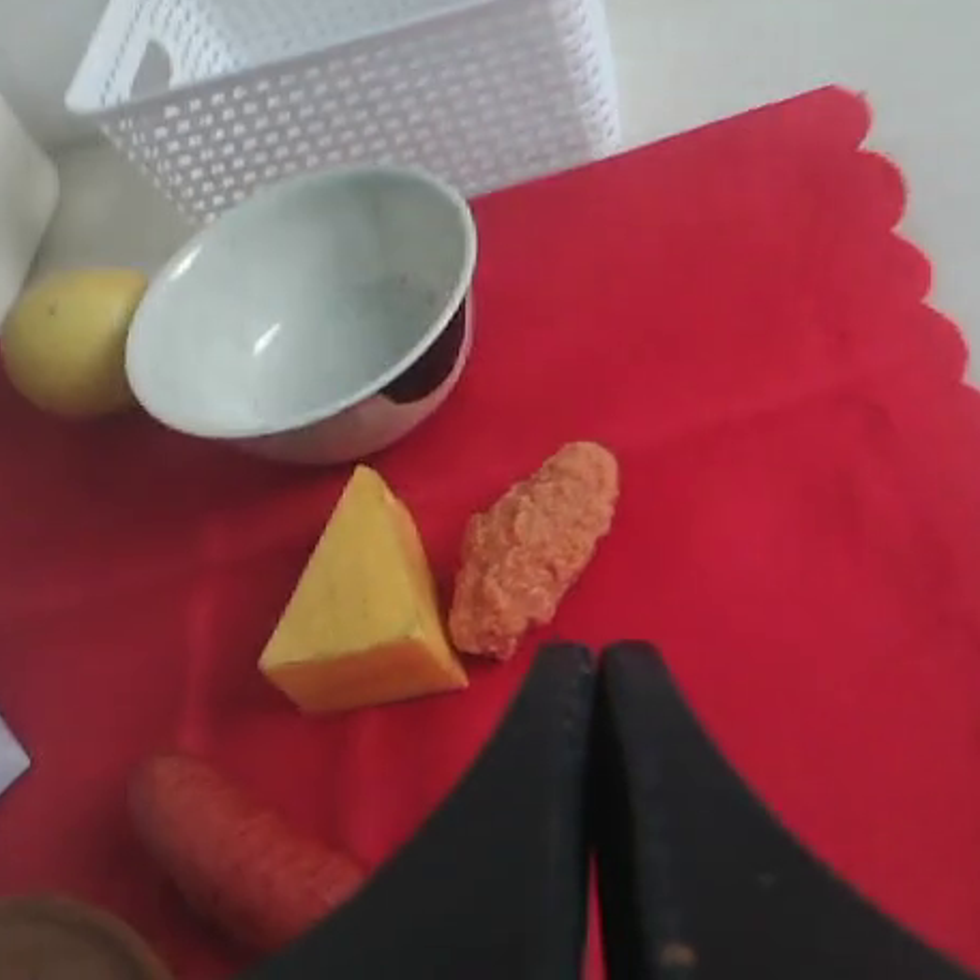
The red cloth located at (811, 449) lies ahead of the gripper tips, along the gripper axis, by 8in.
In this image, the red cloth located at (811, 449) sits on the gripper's right.
